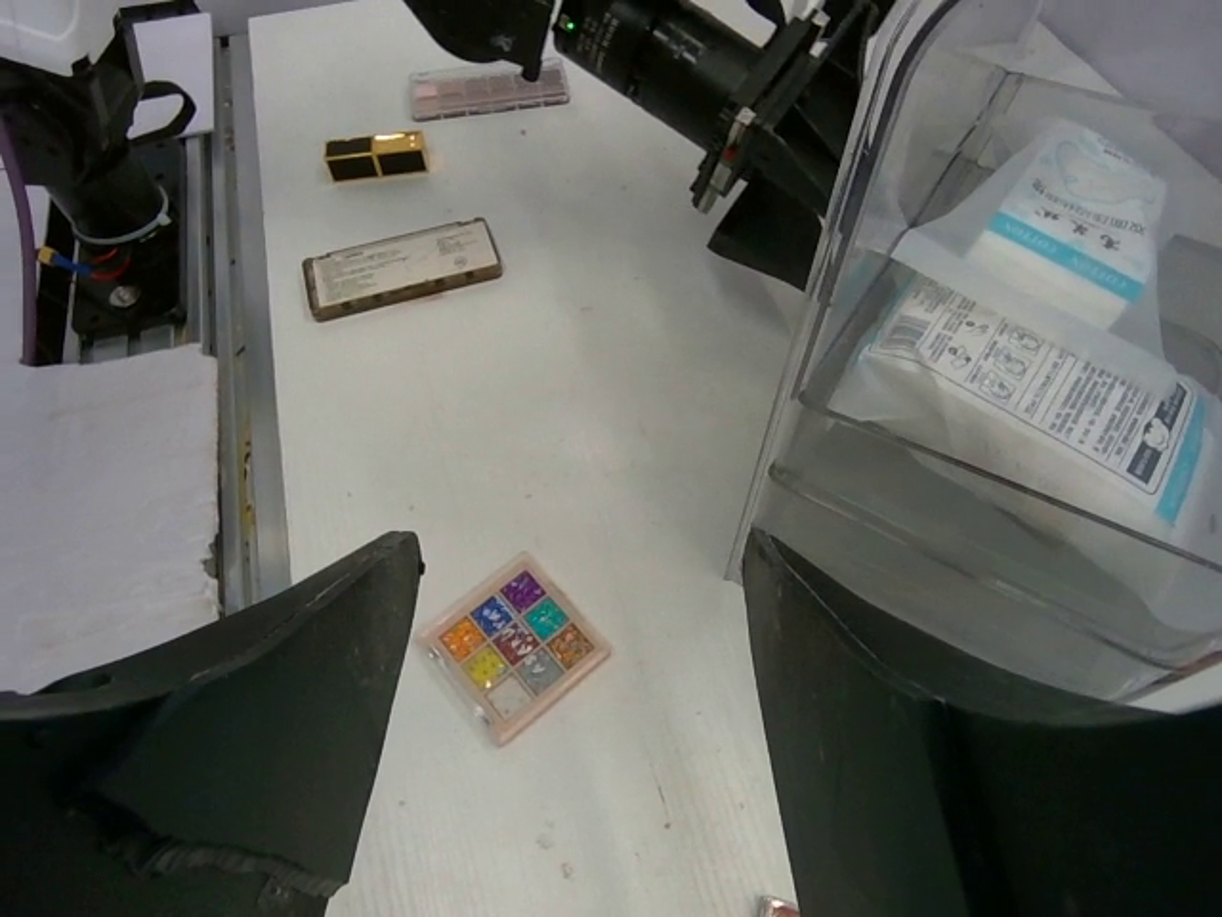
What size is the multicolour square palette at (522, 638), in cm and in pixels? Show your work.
Real size ≈ 6.8 cm
Opposite edges: (462, 689), (568, 600)
Size in the image = √((568 − 462)² + (689 − 600)²) = 138 px
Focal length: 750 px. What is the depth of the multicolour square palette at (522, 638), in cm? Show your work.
Distance = focal length × real size / size in the image = 750 × 6.8 / 138 = 37.0 cm
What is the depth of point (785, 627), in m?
0.119
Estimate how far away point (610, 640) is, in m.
0.381
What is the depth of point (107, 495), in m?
0.428
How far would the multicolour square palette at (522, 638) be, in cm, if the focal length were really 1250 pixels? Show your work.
Distance = focal length × real size / size in the image = 1250 × 6.8 / 138 = 61.6 cm
